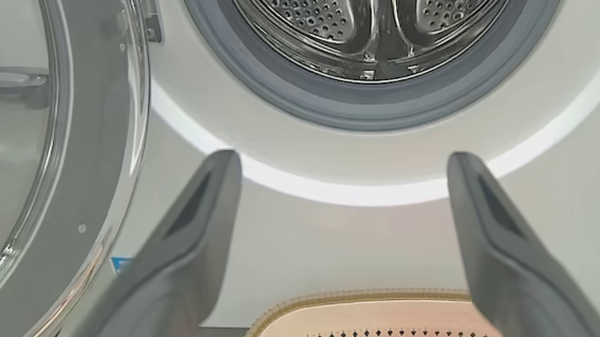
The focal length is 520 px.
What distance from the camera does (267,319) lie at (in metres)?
0.495

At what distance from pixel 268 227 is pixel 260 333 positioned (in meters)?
0.097

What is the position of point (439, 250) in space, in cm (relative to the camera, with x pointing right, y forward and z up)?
(14.0, 52.4, -8.2)

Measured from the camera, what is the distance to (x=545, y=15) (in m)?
0.386

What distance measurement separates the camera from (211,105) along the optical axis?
480mm

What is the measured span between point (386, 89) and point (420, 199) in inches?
4.28

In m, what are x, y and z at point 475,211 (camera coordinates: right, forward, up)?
(0.029, 0.085, -0.007)

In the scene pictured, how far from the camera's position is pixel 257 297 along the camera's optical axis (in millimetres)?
597

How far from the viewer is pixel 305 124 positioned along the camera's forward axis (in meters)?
0.482

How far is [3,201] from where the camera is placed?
1.013ft

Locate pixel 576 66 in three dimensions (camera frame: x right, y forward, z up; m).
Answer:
(0.231, 0.407, 0.083)

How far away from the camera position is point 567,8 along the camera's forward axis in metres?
0.383

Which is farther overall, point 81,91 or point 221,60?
point 221,60

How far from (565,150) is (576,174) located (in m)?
0.031

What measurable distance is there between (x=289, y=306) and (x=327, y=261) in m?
0.066

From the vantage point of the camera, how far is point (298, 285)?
578 millimetres

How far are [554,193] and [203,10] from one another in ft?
1.161

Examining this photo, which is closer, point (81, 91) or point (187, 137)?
point (81, 91)

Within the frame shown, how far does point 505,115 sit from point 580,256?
0.176 m

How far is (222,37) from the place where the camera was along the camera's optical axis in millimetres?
441
